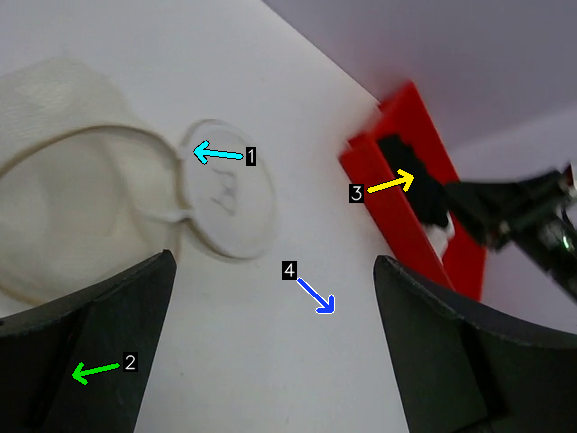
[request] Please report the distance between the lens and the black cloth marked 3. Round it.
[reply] 69 centimetres
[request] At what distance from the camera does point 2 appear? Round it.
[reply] 8 centimetres
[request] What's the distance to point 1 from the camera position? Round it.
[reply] 39 centimetres
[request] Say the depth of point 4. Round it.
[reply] 50 centimetres
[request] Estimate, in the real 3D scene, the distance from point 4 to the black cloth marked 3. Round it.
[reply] 34 centimetres
